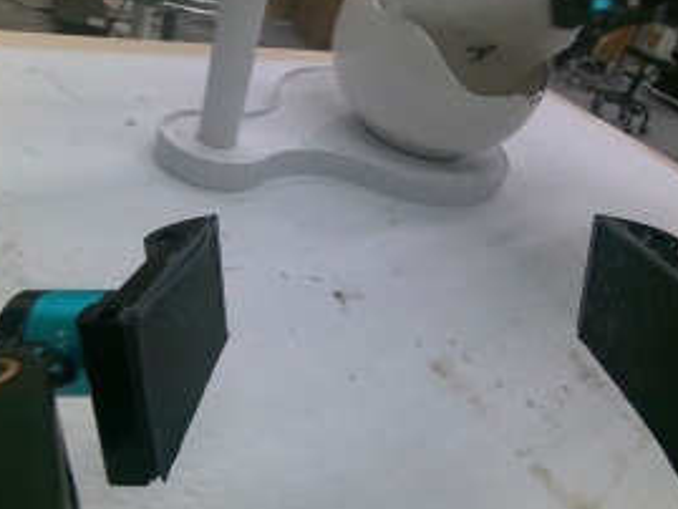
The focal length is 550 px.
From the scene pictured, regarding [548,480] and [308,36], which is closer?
[548,480]

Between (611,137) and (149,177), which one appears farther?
(611,137)

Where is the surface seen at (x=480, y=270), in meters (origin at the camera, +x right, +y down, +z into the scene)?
(0.075, 0.009, 0.288)

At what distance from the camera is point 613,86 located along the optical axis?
3395mm

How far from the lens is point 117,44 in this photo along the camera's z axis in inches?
14.91

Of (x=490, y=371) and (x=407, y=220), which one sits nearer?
(x=490, y=371)

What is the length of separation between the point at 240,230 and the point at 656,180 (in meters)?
0.448

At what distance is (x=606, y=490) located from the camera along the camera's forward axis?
0.195m

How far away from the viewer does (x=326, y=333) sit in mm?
216

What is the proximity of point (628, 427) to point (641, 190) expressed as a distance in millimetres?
321

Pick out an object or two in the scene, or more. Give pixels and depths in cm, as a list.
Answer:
- bowl (427, 107): 30.2 cm

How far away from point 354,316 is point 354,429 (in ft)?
0.186

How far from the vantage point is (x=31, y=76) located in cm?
30.7

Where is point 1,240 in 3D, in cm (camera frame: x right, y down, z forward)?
(-12.4, -0.5, 20.4)

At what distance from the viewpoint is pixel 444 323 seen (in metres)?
0.244

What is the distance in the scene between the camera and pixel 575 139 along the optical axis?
1.786ft

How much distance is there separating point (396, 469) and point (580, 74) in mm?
3840

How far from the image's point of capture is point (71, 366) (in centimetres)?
7.7
